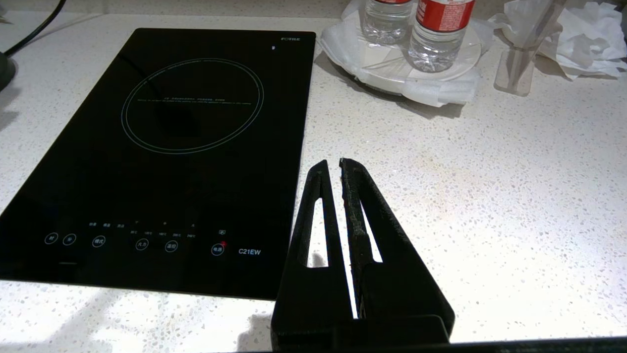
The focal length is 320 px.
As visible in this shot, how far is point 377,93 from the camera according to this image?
44.5 cm

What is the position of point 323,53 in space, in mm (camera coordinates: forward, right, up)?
(496, 15, 191)

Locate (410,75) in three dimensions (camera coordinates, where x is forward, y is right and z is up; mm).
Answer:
(418, 127, 133)

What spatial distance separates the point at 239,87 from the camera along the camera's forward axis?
1.471ft

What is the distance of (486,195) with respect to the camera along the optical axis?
1.140 ft

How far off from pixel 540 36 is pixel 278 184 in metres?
0.41

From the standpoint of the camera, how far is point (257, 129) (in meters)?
0.40

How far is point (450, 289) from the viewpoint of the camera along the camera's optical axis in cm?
29.0

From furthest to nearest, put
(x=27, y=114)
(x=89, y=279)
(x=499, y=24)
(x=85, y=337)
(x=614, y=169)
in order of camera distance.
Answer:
(x=499, y=24) > (x=27, y=114) > (x=614, y=169) > (x=89, y=279) > (x=85, y=337)

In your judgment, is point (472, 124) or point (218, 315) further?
point (472, 124)

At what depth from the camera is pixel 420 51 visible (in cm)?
41.1

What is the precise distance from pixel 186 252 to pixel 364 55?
0.33m

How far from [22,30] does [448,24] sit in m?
0.70

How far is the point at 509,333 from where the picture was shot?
0.878 feet

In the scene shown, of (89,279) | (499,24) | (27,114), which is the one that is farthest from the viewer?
(499,24)

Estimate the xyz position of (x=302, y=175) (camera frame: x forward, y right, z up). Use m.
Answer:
(0.361, -0.014, 0.002)

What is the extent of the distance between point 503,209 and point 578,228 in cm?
7.2

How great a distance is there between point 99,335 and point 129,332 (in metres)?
0.03

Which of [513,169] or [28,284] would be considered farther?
[513,169]

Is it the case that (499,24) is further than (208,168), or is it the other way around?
(499,24)

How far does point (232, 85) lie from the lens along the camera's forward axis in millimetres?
451

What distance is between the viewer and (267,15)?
55.8 centimetres

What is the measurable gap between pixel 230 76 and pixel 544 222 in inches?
16.99
